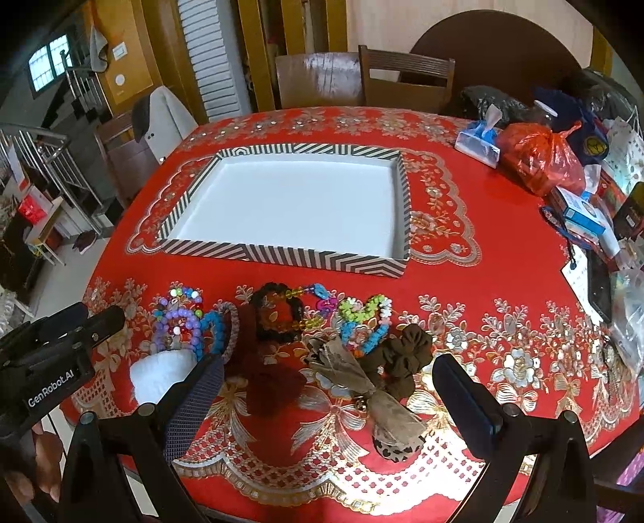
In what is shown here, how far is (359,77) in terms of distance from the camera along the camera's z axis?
2.324 feet

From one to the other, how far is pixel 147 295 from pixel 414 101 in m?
1.05

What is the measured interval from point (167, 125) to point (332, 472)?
106.7 cm

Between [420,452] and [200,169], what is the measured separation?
57.2 cm

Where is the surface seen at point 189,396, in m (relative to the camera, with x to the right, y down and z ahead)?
(-0.049, 0.040, 0.073)

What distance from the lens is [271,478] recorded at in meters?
0.17

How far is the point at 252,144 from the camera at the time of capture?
17.83 inches

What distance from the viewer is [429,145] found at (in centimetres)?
42.7

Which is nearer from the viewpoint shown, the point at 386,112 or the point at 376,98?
the point at 386,112

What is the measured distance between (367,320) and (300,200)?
19.6cm

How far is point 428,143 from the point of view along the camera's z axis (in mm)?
432

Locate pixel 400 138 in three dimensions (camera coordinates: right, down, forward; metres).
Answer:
(0.160, -0.306, 0.440)

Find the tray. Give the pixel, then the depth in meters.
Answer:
[281,257], 0.269 meters

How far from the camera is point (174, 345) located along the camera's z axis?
9.51 inches

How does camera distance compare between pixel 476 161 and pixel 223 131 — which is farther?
pixel 223 131

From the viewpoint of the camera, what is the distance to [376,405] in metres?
0.18

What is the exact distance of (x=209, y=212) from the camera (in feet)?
1.12

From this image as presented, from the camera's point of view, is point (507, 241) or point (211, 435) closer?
point (211, 435)
